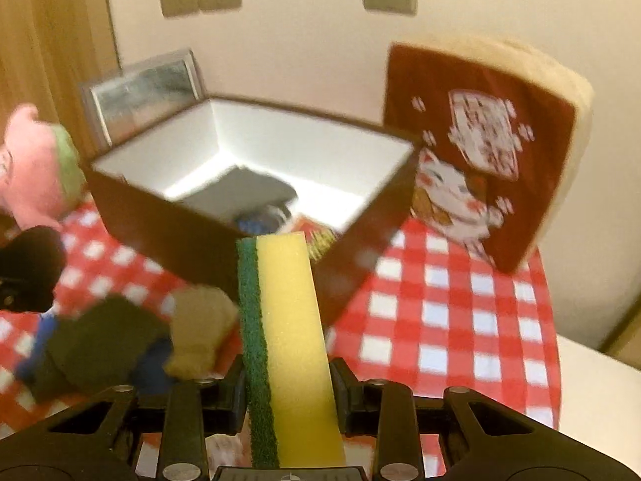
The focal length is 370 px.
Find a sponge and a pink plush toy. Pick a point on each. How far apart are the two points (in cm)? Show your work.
Sponge: at (291, 400), depth ≈ 12.0 cm
Pink plush toy: at (32, 178), depth ≈ 43.2 cm
Gap across the image ≈ 41.7 cm
Depth gap = 43.2 − 12.0 = 31.2 cm
Distance = √(gap across the image² + depth gap²) = √(41.7² + 31.2²) = 52.1 cm
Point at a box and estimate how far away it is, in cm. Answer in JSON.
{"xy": [350, 173], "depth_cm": 49.0}
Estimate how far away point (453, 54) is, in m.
0.308
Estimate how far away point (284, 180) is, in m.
0.513
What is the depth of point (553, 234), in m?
0.632
